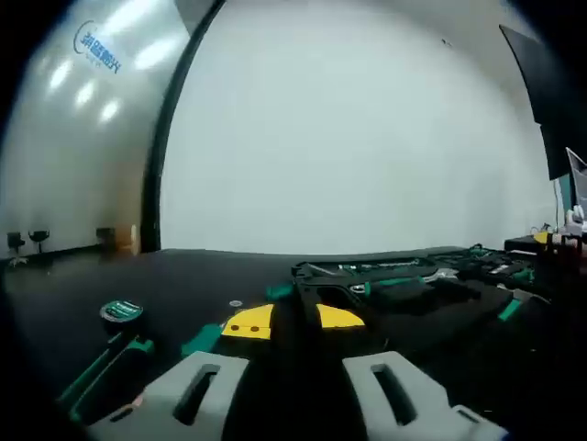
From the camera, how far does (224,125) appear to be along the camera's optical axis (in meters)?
0.608

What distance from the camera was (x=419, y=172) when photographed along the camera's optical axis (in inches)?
26.41

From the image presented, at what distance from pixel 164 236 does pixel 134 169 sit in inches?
10.62

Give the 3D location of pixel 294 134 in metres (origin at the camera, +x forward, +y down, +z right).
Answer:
(0.629, -0.296, -0.008)

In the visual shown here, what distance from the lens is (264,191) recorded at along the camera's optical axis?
2.047ft

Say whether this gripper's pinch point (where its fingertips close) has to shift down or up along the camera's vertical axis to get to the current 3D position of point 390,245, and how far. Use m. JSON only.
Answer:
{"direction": "down", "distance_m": 0.045}

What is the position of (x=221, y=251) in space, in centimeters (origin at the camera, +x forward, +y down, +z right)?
(56.6, 9.6, -23.4)

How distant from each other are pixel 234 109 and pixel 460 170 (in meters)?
1.069

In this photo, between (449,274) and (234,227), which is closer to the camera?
(449,274)

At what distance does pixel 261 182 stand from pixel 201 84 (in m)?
0.524

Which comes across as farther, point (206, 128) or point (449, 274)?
point (206, 128)

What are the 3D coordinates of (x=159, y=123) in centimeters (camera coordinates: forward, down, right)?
(54.2, -37.3, -53.5)

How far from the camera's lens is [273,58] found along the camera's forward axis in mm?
615

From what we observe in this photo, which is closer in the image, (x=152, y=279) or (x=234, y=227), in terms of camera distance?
(x=152, y=279)

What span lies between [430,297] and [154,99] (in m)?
0.905

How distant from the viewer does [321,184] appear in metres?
0.639

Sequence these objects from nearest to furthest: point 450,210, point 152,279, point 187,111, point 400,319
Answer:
point 400,319 < point 152,279 < point 187,111 < point 450,210

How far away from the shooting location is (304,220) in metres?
0.636

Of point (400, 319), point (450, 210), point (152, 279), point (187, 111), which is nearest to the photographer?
point (400, 319)

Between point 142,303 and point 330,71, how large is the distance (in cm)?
91.5

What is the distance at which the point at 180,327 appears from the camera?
4.24 inches

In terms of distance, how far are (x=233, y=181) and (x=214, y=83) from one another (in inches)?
17.77

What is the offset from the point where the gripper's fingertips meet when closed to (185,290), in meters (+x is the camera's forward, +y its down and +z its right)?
(0.048, 0.024, -0.116)

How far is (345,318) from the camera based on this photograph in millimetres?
87

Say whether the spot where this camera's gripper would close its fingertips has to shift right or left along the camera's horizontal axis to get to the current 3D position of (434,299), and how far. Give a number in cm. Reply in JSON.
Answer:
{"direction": "right", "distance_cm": 12.2}

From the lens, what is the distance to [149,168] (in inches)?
21.50

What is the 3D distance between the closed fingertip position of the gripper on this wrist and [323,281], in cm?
6.6
